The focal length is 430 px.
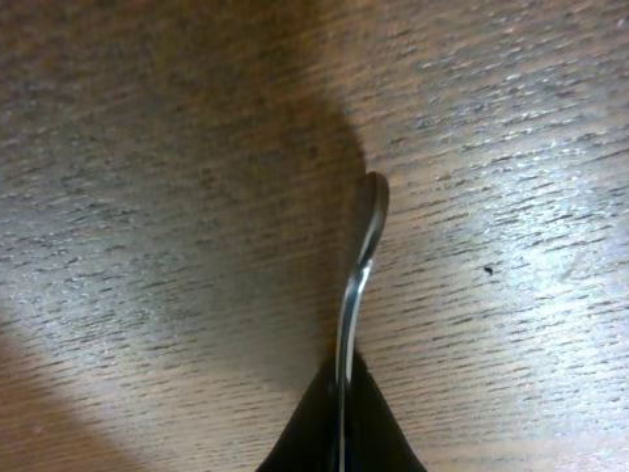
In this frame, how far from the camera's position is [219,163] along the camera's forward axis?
6.3 centimetres

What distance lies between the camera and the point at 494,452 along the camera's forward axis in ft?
0.38

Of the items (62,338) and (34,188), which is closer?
(34,188)

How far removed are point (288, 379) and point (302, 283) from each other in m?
0.03

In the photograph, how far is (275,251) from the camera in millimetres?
73

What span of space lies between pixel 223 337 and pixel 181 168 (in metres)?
0.04

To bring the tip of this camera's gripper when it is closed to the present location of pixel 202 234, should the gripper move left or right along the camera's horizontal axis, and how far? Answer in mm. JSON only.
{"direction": "left", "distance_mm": 24}

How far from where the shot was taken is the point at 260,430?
110 mm

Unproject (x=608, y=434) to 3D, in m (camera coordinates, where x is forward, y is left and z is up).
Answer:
(0.110, -0.080, -0.054)

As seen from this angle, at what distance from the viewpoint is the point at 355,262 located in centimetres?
7.4

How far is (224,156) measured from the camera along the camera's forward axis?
0.06 metres

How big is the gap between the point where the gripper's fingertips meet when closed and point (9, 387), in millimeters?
74

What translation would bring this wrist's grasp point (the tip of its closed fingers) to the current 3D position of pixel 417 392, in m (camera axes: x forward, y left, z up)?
(0.004, -0.019, -0.002)

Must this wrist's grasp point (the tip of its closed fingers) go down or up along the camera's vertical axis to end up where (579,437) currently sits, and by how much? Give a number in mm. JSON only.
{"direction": "down", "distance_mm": 21}

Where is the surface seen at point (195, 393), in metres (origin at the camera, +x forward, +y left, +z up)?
(0.100, 0.027, -0.037)

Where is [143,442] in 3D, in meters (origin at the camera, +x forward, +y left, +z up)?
(0.114, 0.045, -0.054)

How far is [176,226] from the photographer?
0.231 feet

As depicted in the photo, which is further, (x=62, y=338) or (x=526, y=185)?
(x=62, y=338)

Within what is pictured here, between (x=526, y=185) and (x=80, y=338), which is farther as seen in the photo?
(x=80, y=338)

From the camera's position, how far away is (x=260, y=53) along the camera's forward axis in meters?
0.05

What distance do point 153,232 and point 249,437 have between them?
6.8 centimetres

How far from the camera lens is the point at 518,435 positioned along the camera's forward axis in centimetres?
11.1

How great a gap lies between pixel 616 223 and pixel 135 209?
0.08 meters

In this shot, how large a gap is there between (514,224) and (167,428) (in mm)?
96

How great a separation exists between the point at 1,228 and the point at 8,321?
0.02m
